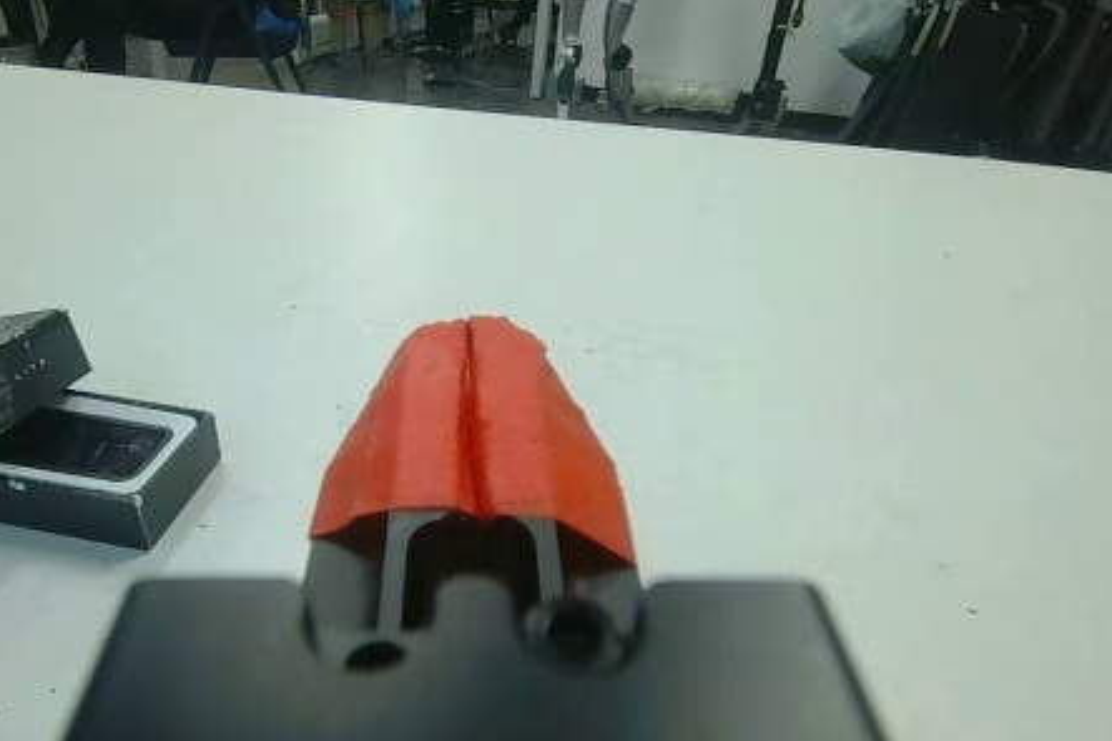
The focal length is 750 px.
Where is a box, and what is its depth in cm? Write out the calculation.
Position in the image: (104, 470)
Edges: (28, 526), (47, 407)
Apparent span = sqrt((47 - 28)^2 + (526 - 407)^2) = 121 px
Physical span: about 4.1 cm
Depth = focal length * physical span / apparent span = 750 * 4.1 / 121 = 25.4 cm
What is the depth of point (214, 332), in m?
0.350
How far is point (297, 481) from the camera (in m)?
0.266
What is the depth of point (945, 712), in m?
0.200
